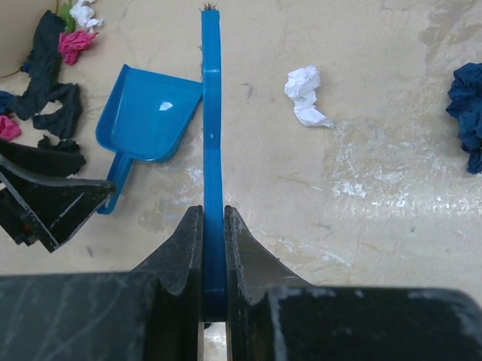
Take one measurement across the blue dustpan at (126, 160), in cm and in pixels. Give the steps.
Physical size ≈ 18.2 cm
Edge pixels: (102, 213), (165, 75)
Size in pixels = √((165 − 102)² + (213 − 75)²) = 152 px
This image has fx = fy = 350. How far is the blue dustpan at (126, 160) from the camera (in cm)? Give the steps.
Distance from the camera = focal length × physical size ÷ size in pixels = 350 × 18.2 ÷ 152 = 41.9 cm
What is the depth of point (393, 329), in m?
0.032
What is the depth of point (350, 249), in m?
0.314
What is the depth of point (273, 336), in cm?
3.2
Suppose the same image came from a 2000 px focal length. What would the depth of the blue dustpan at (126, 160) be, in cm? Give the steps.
Distance from the camera = focal length × physical size ÷ size in pixels = 2000 × 18.2 ÷ 152 = 239.5 cm
